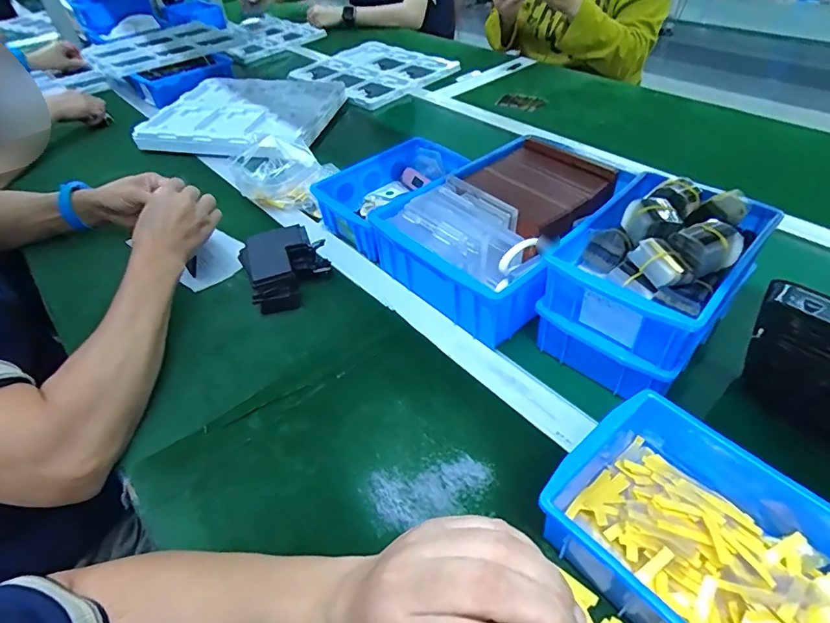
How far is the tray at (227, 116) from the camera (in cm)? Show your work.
Opposite edges: (141, 123), (330, 121)
Physical span ≈ 37.2 cm
Apparent span = √((330 - 141)² + (123 - 121)²) = 189 px
Focal length ≈ 470 px
Distance from the camera = focal length · physical span / apparent span = 470 · 37.2 / 189 = 92.5 cm
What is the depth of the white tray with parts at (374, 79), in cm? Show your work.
Opposite edges: (289, 76), (459, 64)
Physical span ≈ 40.0 cm
Apparent span = √((459 - 289)² + (76 - 64)²) = 170 px
Distance from the camera = focal length · physical span / apparent span = 470 · 40.0 / 170 = 110.6 cm
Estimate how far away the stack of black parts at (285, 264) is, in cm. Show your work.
Opposite edges: (242, 266), (323, 240)
Physical span ≈ 10.0 cm
Apparent span = √((323 - 242)² + (266 - 240)²) = 85 px
Distance from the camera = focal length · physical span / apparent span = 470 · 10.0 / 85 = 55.3 cm
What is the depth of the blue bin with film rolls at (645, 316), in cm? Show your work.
Opposite edges: (562, 239), (722, 313)
Physical span ≈ 16.2 cm
Apparent span = √((722 - 562)² + (313 - 239)²) = 176 px
Distance from the camera = focal length · physical span / apparent span = 470 · 16.2 / 176 = 43.3 cm
